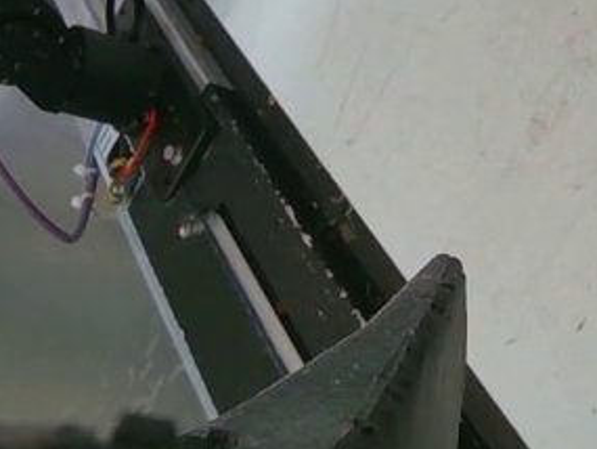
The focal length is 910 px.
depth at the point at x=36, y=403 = 76.6 cm
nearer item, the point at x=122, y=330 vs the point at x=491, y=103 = the point at x=491, y=103
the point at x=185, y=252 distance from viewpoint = 63.2 cm
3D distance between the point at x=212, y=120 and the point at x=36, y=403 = 27.9 cm
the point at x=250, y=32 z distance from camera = 62.9 cm
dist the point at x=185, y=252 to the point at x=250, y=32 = 15.2 cm
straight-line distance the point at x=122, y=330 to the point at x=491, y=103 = 34.8 cm
